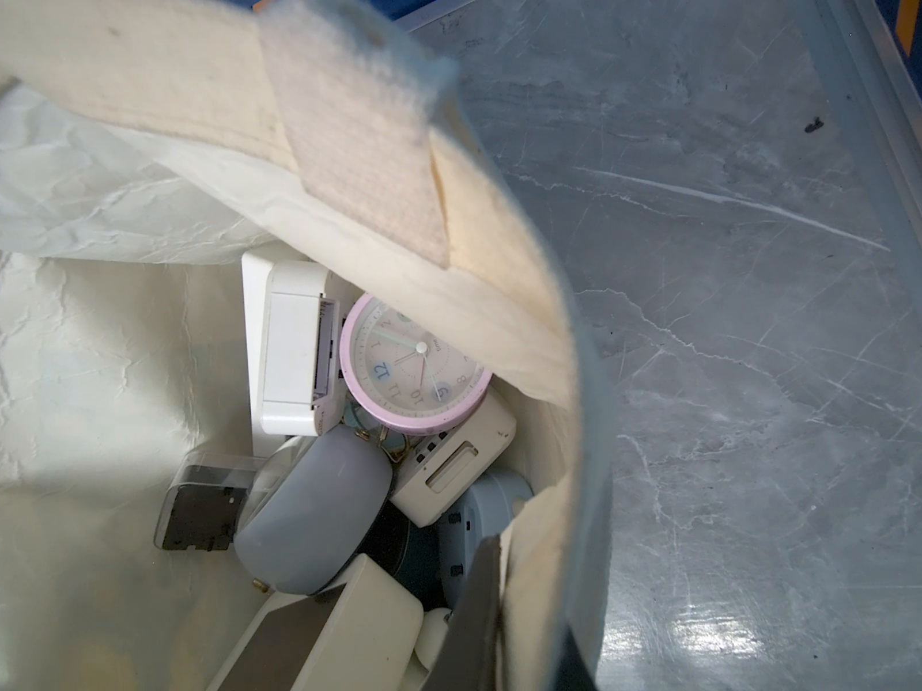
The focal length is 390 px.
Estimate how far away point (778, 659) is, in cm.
25.8
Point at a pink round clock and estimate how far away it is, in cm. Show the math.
Pixel: (418, 384)
Opposite edges: (340, 335), (467, 416)
Apparent size = sqrt((467 - 340)^2 + (416 - 335)^2) = 151 px
Physical size: about 7.9 cm
Distance = focal length * physical size / apparent size = 390 * 7.9 / 151 = 20.4 cm
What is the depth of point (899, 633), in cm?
24.3
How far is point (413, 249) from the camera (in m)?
0.079
